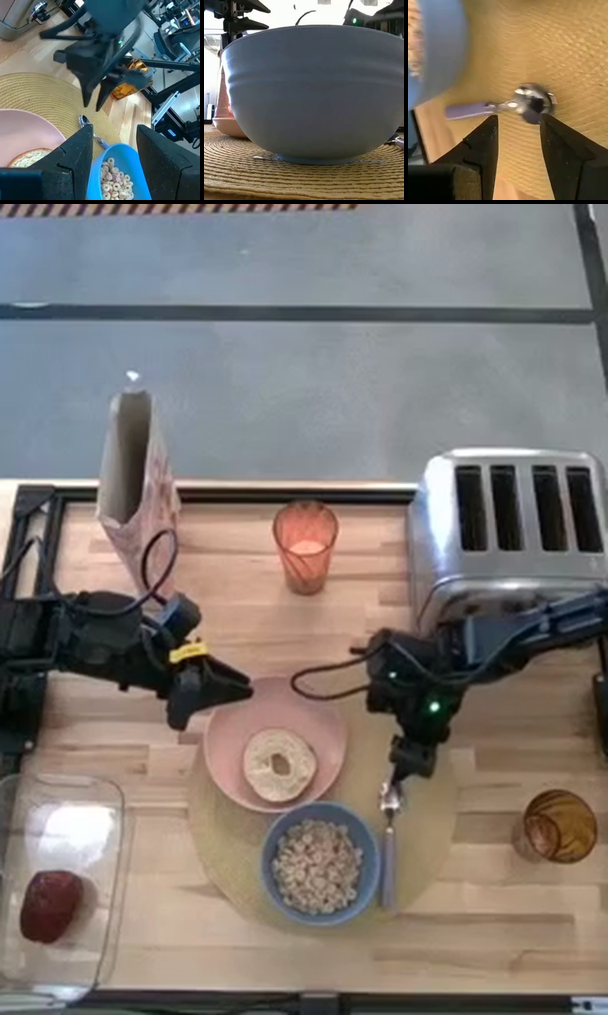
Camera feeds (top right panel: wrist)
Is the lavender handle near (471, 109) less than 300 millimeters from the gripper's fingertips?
yes

